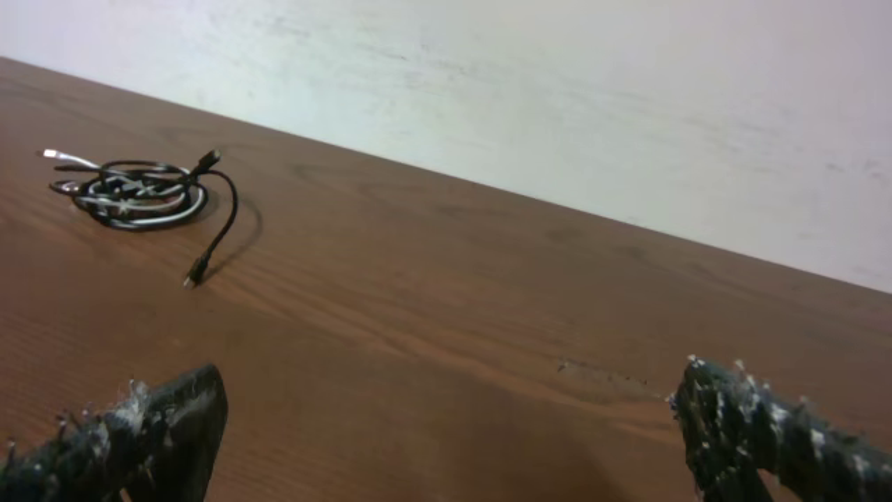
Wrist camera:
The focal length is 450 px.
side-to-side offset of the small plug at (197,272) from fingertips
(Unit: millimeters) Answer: 200 left
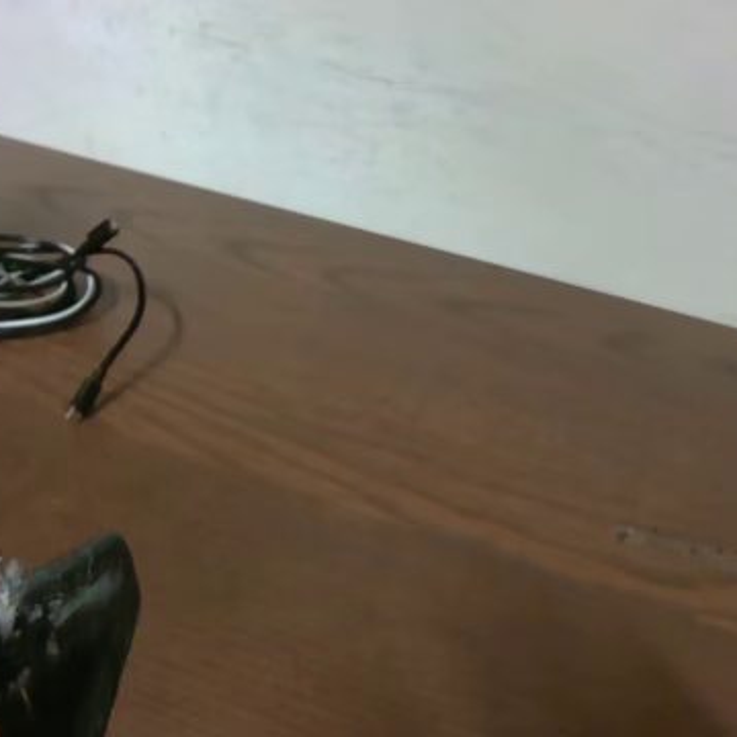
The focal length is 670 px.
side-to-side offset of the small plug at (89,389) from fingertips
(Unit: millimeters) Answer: 206 left
